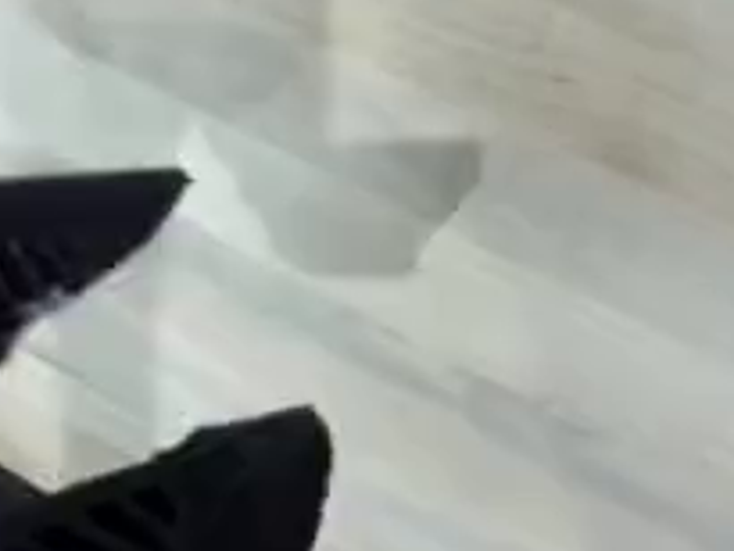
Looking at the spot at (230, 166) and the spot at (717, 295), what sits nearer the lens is the spot at (717, 295).
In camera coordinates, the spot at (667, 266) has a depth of 43.8 centimeters.
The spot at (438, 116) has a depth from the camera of 48.2 centimeters.
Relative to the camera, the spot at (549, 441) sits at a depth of 47.4 centimeters.
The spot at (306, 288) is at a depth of 52.8 centimeters.
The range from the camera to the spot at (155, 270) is 57.0 centimeters.
